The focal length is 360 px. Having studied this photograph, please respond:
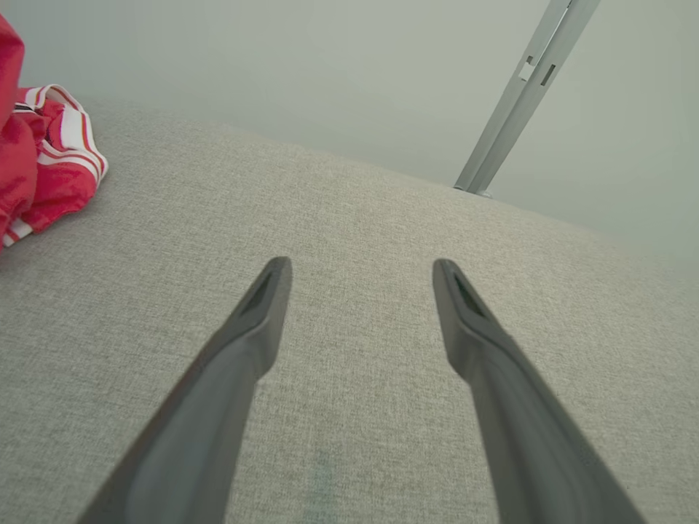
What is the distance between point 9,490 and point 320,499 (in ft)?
0.406

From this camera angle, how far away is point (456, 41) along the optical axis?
1.869ft

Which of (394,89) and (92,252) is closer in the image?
(92,252)

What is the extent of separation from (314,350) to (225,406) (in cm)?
14.1

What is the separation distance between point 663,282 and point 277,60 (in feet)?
2.124

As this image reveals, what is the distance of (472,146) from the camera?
2.252ft

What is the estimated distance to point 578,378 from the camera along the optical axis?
0.803ft

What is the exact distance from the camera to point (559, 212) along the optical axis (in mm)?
777

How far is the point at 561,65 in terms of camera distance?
59.1 cm

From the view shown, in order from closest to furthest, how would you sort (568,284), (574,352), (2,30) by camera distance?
(2,30), (574,352), (568,284)

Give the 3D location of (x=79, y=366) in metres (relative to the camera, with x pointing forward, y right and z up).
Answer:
(0.167, -0.130, -0.050)

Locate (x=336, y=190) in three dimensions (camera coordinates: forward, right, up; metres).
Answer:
(0.340, -0.013, 0.069)

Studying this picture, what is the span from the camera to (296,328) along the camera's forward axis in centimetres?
21.3

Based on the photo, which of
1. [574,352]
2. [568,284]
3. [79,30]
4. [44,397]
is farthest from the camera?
[79,30]

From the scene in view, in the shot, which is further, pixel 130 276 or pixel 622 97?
pixel 622 97

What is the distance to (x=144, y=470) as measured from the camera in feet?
0.177

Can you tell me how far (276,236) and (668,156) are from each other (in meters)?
0.815

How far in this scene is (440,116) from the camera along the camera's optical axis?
65.3 cm

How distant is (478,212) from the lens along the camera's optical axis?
39.7cm

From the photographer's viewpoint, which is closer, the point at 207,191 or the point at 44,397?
the point at 44,397

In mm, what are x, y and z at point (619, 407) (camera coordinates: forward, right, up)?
(237, 181, -98)

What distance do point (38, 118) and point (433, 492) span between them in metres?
0.337

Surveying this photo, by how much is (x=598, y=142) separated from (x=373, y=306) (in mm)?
682
